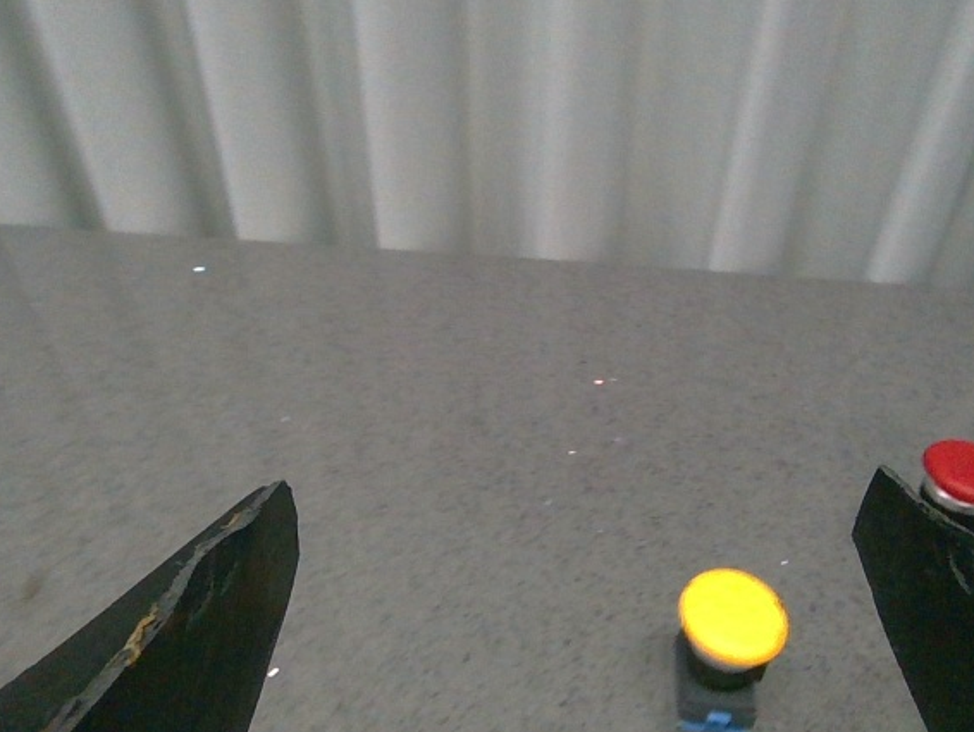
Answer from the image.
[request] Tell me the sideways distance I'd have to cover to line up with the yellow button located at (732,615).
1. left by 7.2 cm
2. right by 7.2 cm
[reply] 2.
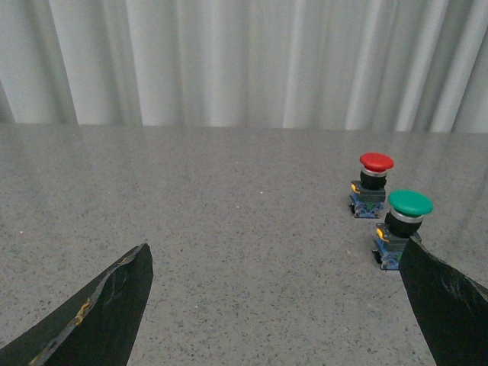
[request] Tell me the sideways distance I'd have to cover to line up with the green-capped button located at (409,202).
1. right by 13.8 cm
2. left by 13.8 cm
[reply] 1.
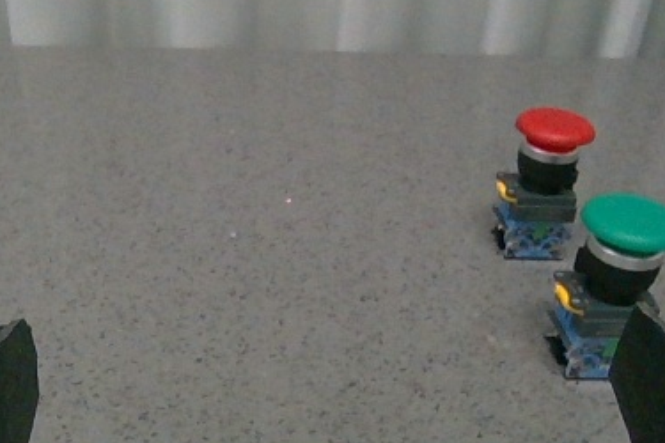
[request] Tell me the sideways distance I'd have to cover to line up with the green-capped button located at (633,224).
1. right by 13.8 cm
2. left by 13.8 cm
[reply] 1.
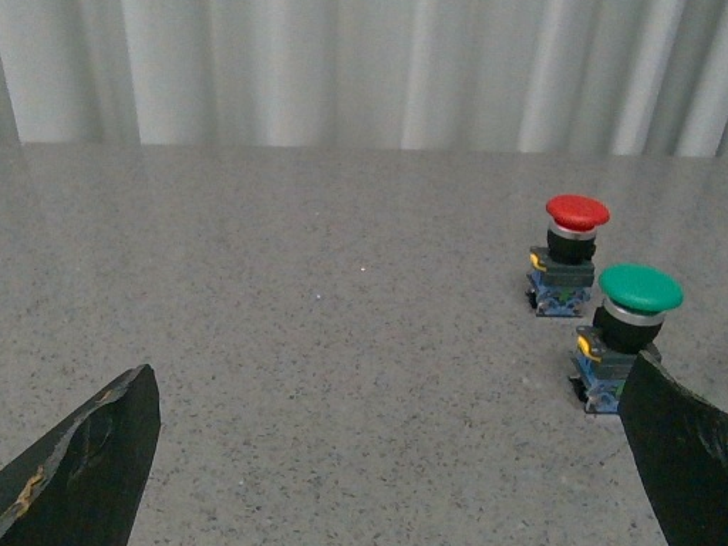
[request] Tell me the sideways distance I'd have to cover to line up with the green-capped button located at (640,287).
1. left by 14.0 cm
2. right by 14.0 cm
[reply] 2.
